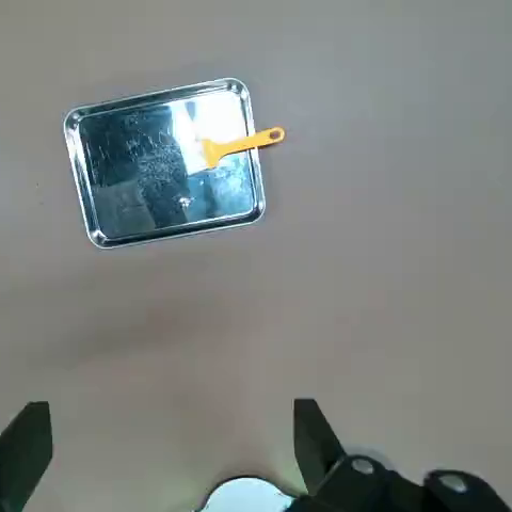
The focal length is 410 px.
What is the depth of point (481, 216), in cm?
60.5
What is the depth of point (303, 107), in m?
0.59
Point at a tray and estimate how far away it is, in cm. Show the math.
Location: (146, 187)
Edge pixels: (152, 93), (180, 235)
Size in pixels = sqrt((180 - 152)^2 + (235 - 93)^2) = 145 px
Actual size: about 20.6 cm
Distance = focal length * actual size / size in pixels = 410 * 20.6 / 145 = 58.2 cm
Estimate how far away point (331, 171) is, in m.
0.60
